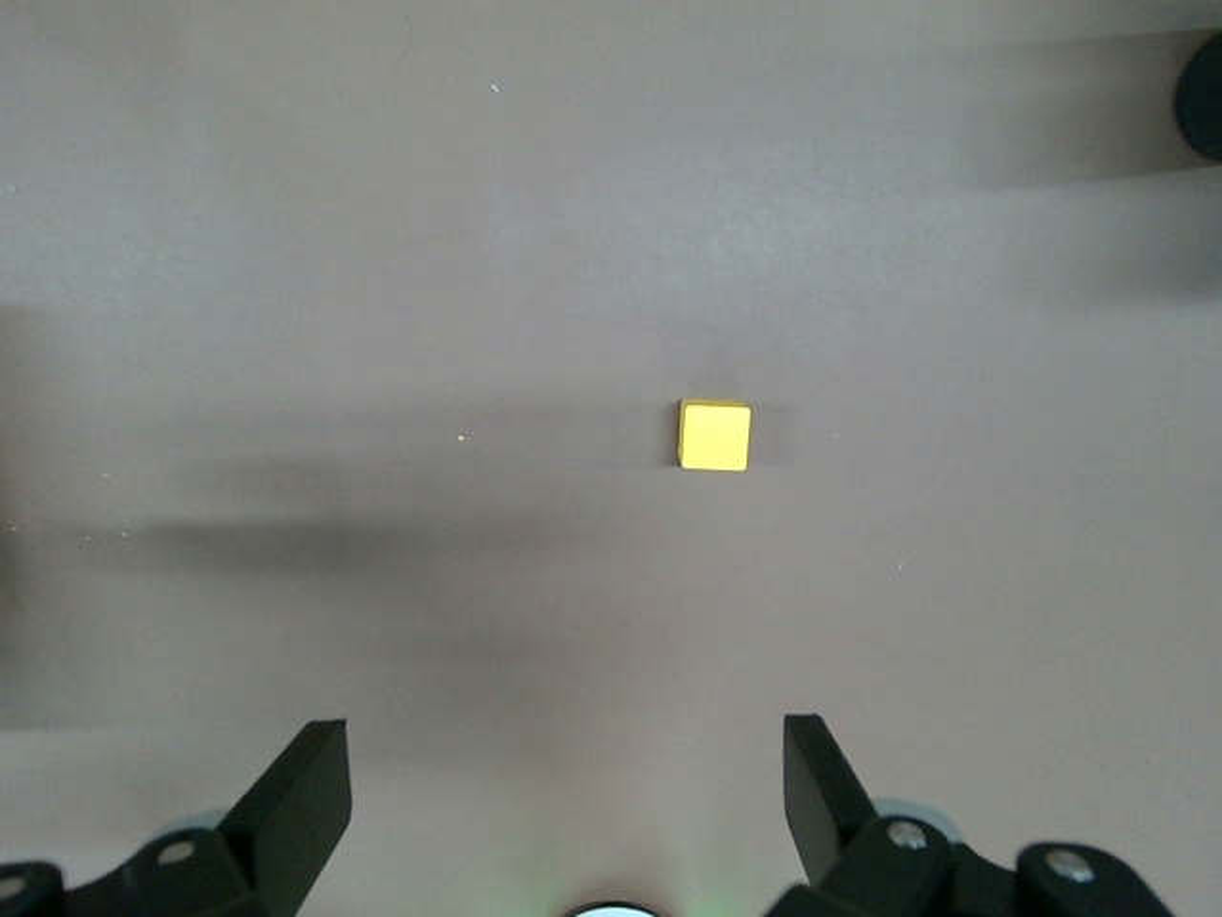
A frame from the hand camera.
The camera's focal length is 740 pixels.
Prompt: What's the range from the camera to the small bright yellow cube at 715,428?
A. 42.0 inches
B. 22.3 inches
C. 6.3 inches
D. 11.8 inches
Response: B

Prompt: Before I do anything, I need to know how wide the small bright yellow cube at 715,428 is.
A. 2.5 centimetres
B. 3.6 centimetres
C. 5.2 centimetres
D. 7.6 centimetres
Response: C

